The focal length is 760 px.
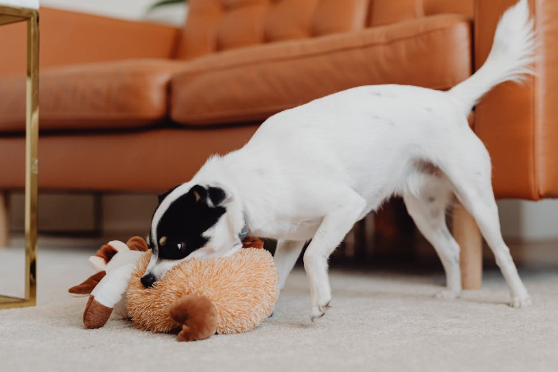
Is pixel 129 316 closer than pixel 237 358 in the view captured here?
No

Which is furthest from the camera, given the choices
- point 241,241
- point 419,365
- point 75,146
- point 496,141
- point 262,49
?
point 75,146

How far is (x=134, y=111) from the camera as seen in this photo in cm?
217

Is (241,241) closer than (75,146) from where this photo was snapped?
Yes

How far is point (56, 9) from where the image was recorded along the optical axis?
287cm

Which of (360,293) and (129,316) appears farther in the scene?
(360,293)

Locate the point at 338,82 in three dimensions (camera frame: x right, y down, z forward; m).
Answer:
(0.14, -0.24, 1.75)

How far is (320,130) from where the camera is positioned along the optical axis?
4.48 ft

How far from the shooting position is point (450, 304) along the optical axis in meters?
1.47

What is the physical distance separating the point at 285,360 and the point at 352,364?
0.28 feet

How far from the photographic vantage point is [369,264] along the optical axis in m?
2.30

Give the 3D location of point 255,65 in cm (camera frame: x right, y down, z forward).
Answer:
(-6, -31, 191)

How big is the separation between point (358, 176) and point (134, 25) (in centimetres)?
205

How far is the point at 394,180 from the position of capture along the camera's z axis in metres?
1.49

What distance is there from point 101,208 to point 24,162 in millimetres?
1346

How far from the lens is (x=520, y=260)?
2.36 m

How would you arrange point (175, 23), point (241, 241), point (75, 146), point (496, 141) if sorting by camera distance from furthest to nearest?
point (175, 23) → point (75, 146) → point (496, 141) → point (241, 241)

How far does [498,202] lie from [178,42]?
1560mm

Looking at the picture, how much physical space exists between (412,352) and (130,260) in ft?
1.85

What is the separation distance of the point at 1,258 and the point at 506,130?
1538mm

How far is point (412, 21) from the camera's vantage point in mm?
1693

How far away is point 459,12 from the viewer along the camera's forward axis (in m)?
2.31

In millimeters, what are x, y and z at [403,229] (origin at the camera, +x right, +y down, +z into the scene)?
(515, 180, 3130)
